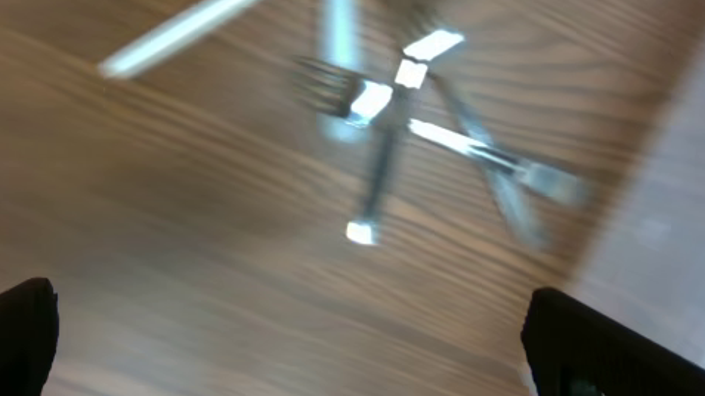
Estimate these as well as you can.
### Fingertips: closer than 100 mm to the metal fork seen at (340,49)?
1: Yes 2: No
2

